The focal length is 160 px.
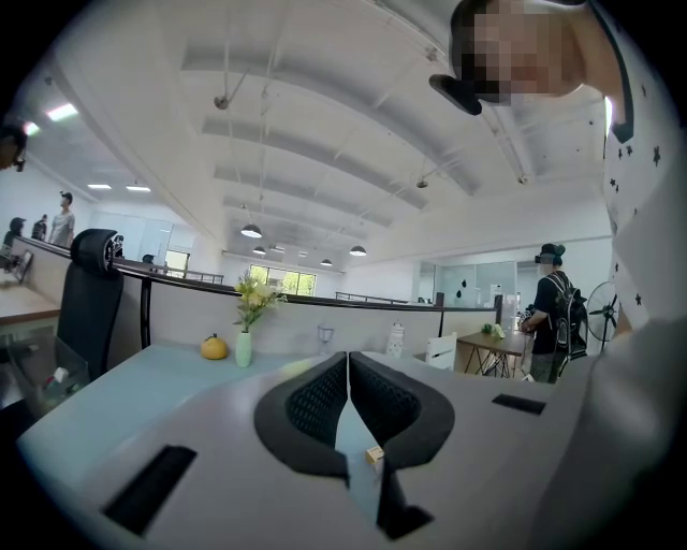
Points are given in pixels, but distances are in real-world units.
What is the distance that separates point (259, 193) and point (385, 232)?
428.2 cm

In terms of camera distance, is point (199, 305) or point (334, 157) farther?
point (334, 157)

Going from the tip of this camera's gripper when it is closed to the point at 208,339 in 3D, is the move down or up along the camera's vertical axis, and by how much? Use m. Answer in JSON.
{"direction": "down", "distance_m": 0.188}

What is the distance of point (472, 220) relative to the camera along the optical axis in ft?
10.298

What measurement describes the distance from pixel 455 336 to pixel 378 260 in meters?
4.762

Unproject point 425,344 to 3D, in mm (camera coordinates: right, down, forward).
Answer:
(589, 518, 1054)

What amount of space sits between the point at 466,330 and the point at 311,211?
503.8 centimetres

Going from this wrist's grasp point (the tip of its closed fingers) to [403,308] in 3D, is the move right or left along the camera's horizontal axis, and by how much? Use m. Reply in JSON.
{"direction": "right", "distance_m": 0.365}

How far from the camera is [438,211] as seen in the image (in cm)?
398.4

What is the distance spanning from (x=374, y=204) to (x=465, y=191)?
2.432 meters

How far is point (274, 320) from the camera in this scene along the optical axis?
2.108ft

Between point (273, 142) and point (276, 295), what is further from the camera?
point (273, 142)

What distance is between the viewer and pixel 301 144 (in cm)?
268.2

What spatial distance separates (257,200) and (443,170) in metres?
4.856

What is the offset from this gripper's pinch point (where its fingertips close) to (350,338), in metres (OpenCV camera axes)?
(0.022, 0.281, 0.681)

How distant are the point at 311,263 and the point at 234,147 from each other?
4.273 meters

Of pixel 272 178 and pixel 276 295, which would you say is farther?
pixel 272 178

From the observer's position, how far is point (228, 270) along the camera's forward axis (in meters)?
4.894

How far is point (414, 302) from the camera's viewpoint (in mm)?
4561

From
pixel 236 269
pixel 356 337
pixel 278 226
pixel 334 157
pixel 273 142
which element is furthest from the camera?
pixel 278 226

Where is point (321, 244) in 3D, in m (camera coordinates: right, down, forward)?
(-0.923, -1.159, 6.357)

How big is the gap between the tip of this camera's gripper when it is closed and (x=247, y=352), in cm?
53.9

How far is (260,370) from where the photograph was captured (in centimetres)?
47.2

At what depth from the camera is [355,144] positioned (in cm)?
259.0

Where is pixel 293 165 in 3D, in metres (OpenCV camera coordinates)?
(-1.171, -2.470, 3.234)

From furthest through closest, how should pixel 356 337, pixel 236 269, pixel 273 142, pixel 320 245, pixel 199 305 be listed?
pixel 320 245, pixel 236 269, pixel 273 142, pixel 356 337, pixel 199 305

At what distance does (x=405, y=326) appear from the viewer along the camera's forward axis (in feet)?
3.175
